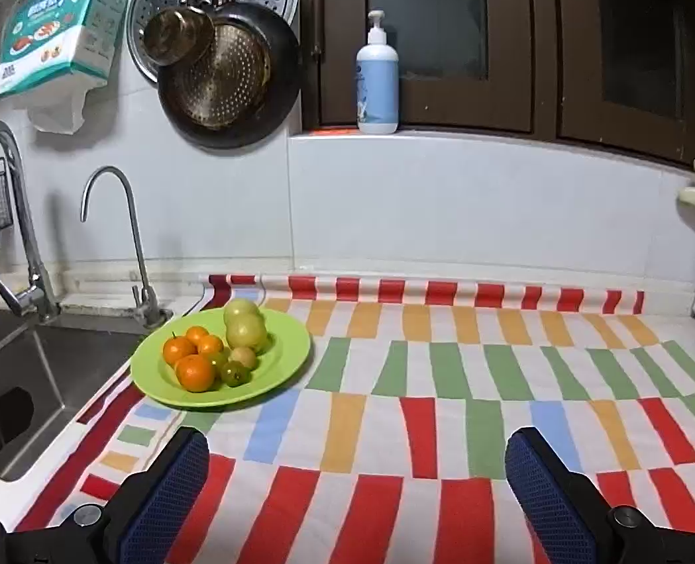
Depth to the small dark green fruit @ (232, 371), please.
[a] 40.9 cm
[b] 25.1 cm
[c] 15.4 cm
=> [a]
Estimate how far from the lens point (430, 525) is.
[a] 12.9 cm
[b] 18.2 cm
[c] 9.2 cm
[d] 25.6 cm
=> [d]
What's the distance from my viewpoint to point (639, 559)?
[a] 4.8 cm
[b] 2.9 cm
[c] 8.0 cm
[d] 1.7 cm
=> [a]
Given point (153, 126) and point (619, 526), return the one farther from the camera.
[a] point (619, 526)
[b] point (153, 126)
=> [b]
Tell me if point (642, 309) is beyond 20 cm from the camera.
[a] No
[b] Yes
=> [b]
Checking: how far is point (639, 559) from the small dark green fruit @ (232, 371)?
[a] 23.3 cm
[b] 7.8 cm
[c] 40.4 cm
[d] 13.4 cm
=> [c]
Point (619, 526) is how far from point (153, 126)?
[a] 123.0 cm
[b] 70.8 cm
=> [b]
